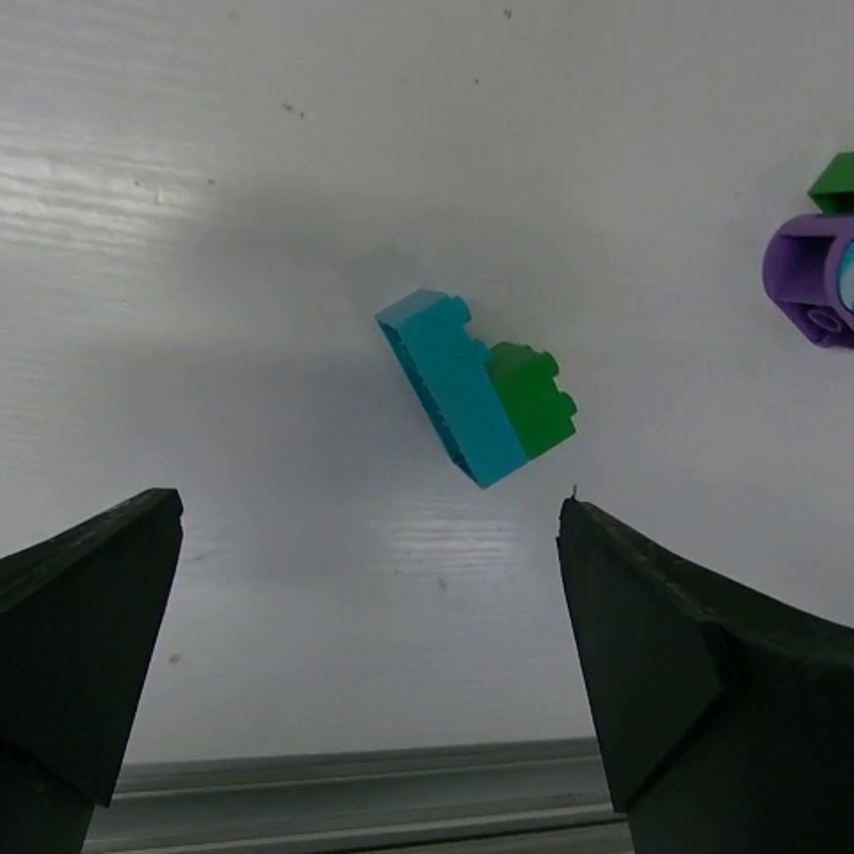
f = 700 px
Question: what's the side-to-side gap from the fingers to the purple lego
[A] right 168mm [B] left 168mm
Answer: [A]

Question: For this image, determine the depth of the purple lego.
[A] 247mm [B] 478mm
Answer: [A]

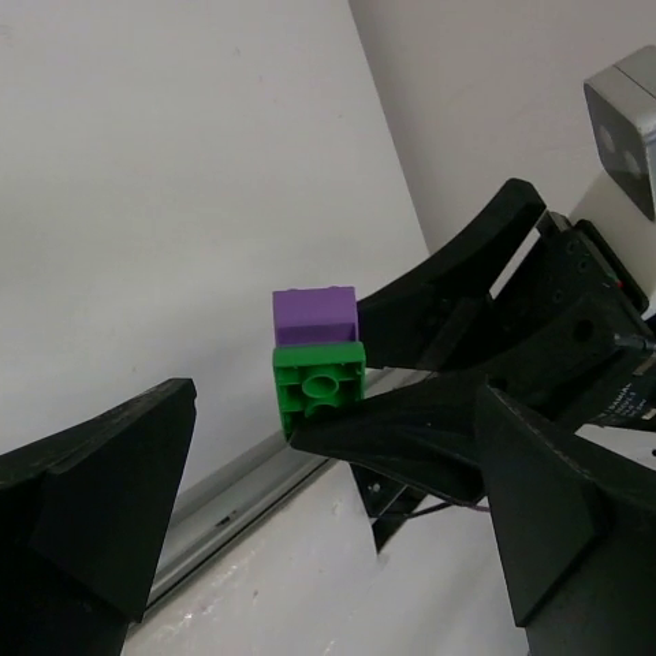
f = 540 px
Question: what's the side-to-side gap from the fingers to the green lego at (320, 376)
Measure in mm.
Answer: Left 6mm

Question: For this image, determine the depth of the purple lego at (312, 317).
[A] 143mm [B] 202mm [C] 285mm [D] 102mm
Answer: [B]

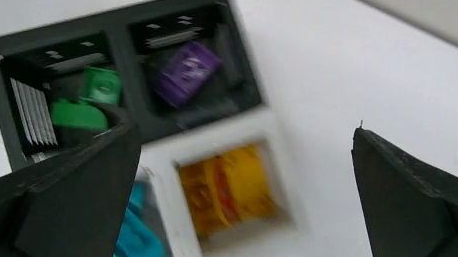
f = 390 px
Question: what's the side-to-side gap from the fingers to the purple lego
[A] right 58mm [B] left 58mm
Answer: [B]

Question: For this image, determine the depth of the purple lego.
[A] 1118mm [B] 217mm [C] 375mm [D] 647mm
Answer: [C]

